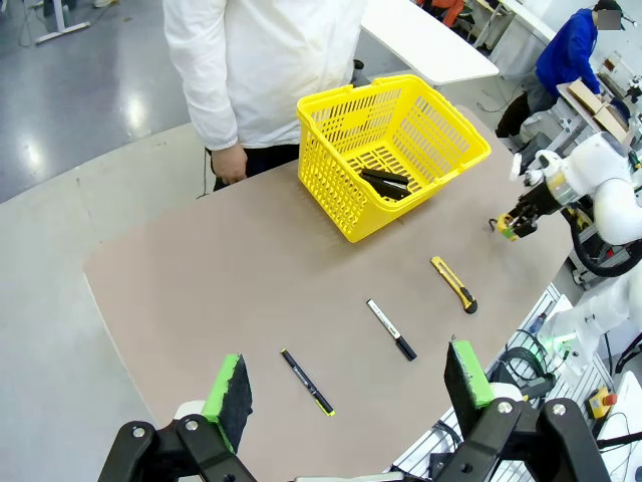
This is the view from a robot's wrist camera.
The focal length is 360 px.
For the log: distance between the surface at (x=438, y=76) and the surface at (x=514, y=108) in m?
It's about 1.56 meters.

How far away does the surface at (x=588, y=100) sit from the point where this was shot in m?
1.62 meters.

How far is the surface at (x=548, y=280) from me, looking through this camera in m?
0.83 meters.

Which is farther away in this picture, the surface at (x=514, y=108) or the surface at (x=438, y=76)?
The surface at (x=514, y=108) is further away.

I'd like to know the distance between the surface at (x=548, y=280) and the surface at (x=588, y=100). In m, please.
It's about 1.59 meters.

